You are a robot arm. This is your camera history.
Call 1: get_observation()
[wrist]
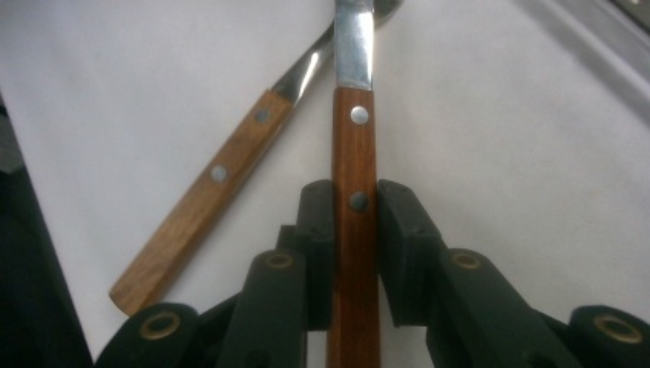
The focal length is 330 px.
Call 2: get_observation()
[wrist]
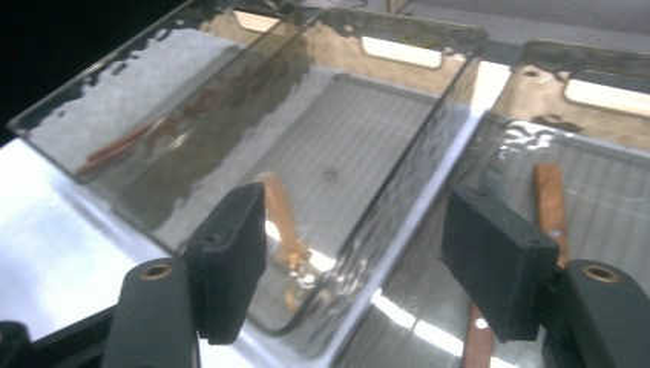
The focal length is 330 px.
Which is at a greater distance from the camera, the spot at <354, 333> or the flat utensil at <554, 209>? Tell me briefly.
the flat utensil at <554, 209>

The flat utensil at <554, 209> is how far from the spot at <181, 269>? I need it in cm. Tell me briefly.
approx 25.1 cm

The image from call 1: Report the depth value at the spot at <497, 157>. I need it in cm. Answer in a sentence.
The camera is 12.2 cm from the spot at <497, 157>.

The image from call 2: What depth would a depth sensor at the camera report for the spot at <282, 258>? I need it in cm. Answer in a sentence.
I'd say 25.4 cm.

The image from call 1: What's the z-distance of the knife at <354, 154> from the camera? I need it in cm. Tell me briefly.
Depth: 9.4 cm.

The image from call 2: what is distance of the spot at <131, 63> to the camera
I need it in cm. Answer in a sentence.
The camera is 36.7 cm from the spot at <131, 63>.

